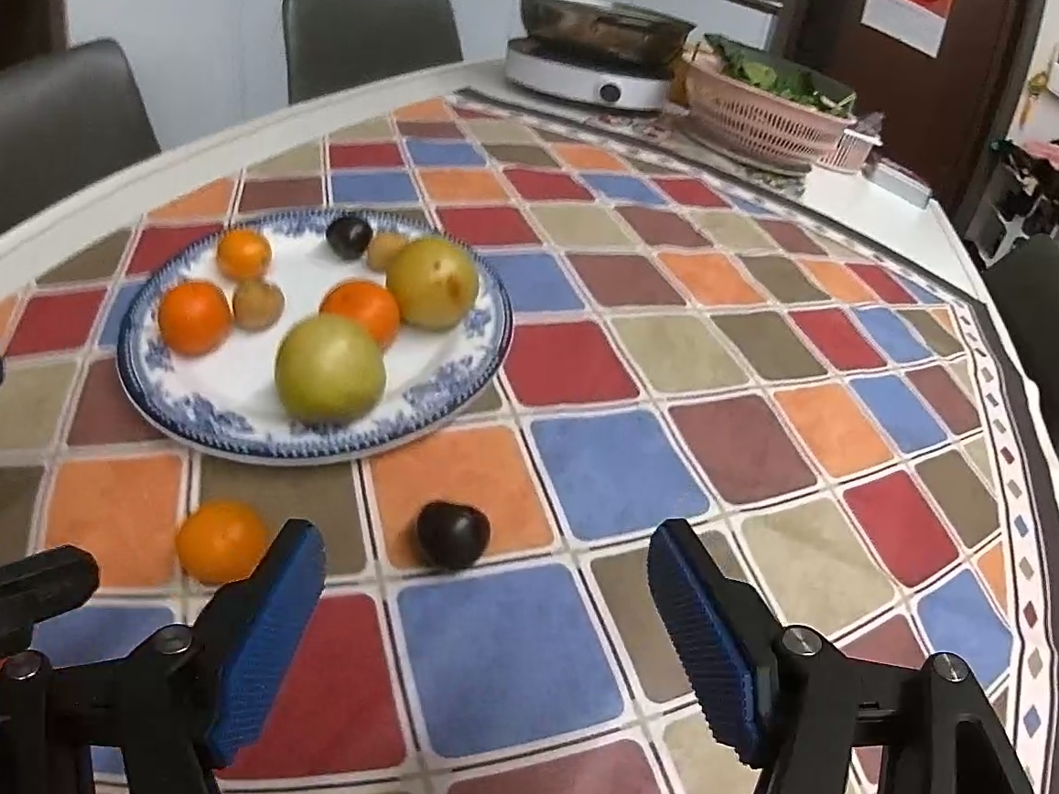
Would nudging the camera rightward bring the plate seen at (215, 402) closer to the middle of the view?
no
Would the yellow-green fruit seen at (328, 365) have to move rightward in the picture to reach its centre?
yes
